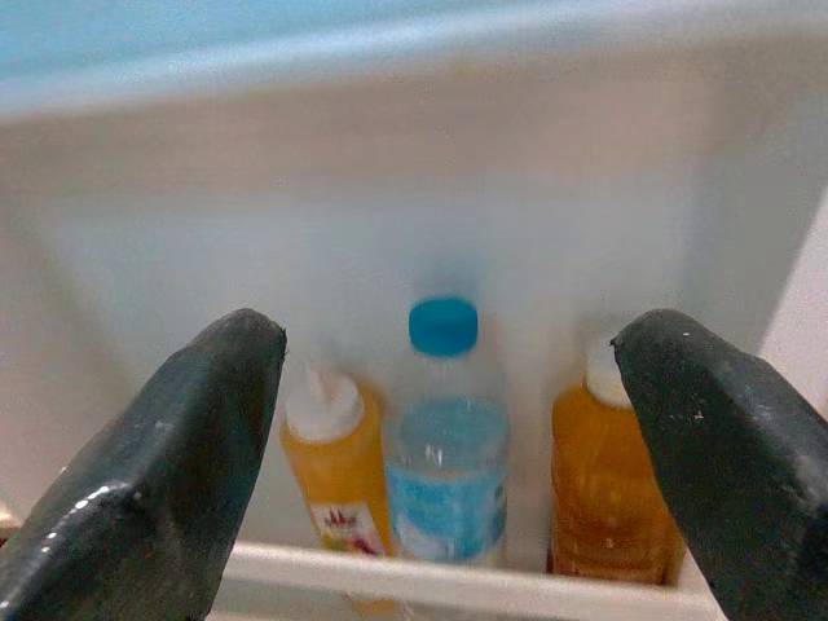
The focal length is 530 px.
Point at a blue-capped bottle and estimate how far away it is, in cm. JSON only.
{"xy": [446, 426], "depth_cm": 24.0}
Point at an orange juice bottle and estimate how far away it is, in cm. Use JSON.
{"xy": [613, 529], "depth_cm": 23.5}
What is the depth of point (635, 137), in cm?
20.0
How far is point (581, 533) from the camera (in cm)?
24.8
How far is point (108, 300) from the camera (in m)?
0.300
